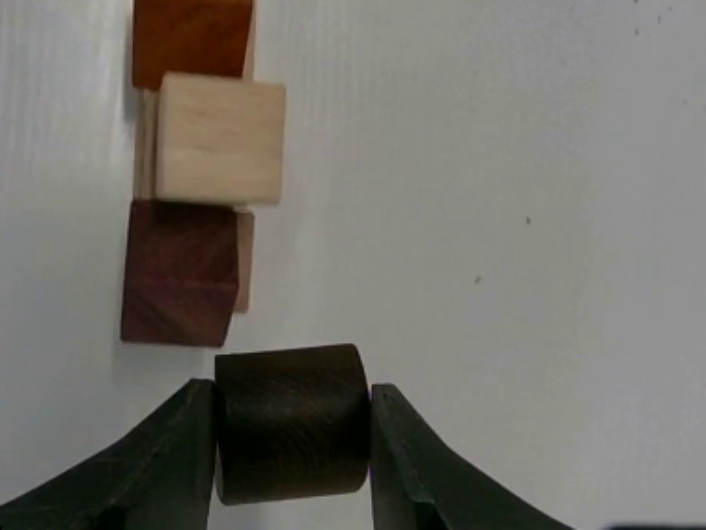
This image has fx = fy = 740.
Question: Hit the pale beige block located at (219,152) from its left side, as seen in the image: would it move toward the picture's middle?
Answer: yes

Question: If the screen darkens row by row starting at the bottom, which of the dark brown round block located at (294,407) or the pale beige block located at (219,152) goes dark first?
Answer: the dark brown round block

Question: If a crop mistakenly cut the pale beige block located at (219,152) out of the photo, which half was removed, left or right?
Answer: left

